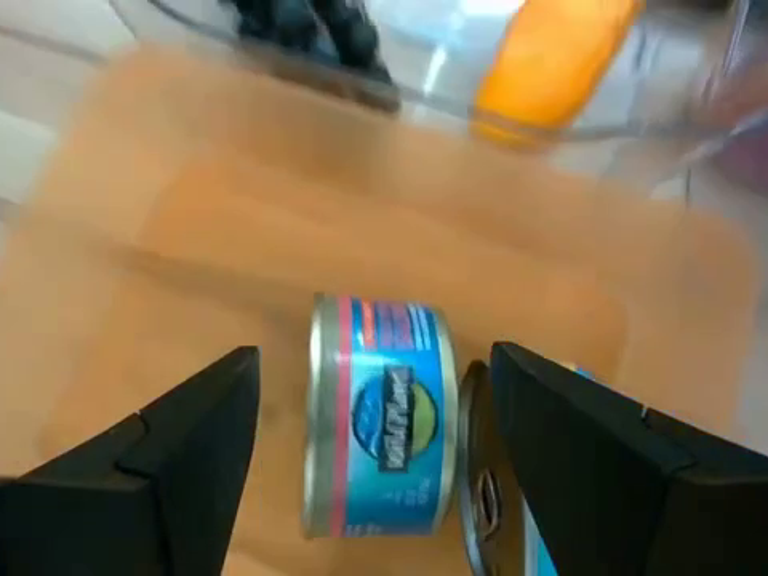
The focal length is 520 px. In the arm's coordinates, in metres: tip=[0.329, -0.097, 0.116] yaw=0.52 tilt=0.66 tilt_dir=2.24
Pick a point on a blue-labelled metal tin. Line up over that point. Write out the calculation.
Blue-labelled metal tin: pixel (375, 436)
Spot straight below the gripper: (389, 389)
Error right in the picture ≈ -0.004 m
Error up in the picture ≈ -0.013 m
Picture right, in the arm's axes = (cos(yaw), sin(yaw)) = (cos(0.52), sin(0.52)) = (0.868, 0.497)
Picture up, in the arm's axes = (-sin(yaw), cos(yaw)) = (-0.497, 0.868)
Move = error right · picture right + error up · picture up = -0.004 · (0.868, 0.497) + (-0.013) · (-0.497, 0.868) = (0.003, -0.013) m
Goal = tip + move = (0.329, -0.097) + (0.003, -0.013) = (0.332, -0.110) m
Distance to move = √(0.003² + (-0.013)²) = 0.013 m
Lined up before the move (within 0.02 m)? 0.013 < 0.02, so yes
